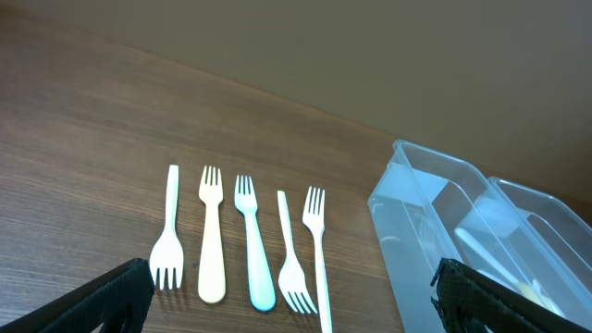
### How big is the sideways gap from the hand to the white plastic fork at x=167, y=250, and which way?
Left by 11.2 cm

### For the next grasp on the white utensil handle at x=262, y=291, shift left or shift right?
Left

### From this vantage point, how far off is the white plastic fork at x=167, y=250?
26.2 cm

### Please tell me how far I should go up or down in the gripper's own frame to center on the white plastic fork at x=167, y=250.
Down by 10.8 cm

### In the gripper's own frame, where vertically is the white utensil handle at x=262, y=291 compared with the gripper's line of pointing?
Down by 14.0 cm

